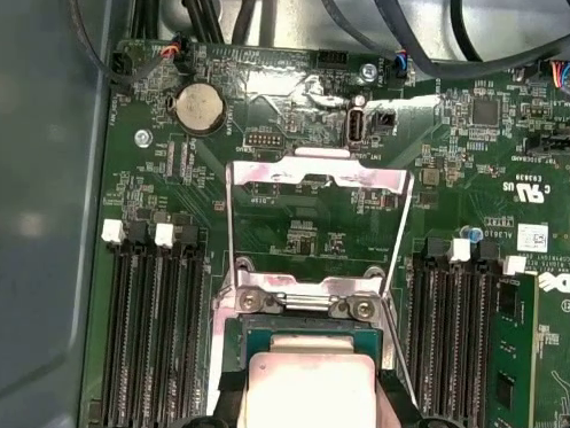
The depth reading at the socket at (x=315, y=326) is 16.3 centimetres.
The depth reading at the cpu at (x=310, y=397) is 14.8 centimetres.
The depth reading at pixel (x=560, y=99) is 19.6 centimetres.
